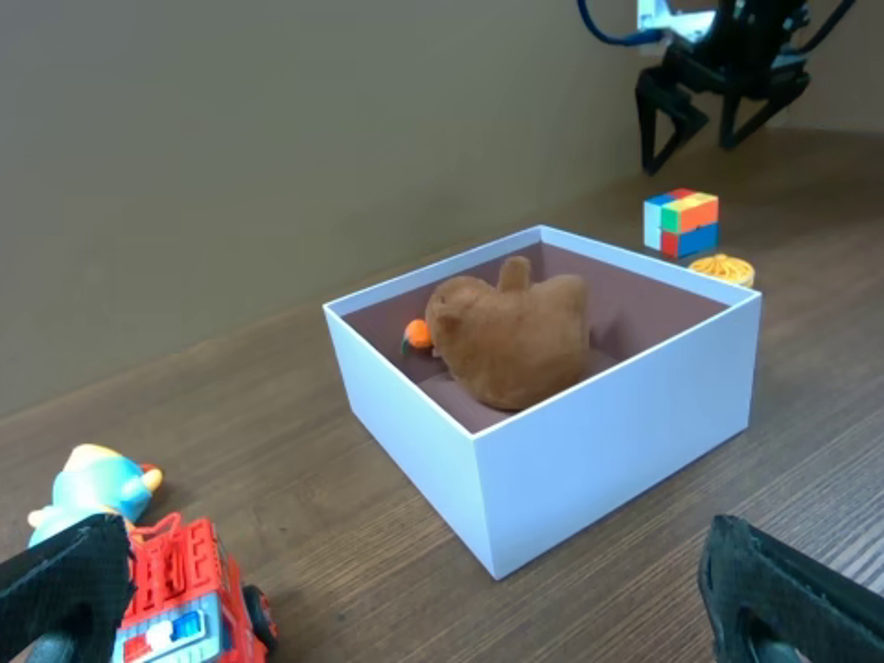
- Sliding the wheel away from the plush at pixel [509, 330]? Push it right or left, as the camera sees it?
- Left
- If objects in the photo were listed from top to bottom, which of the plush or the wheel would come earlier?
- The plush
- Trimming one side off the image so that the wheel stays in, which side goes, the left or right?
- Right
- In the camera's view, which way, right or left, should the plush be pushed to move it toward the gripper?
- Left
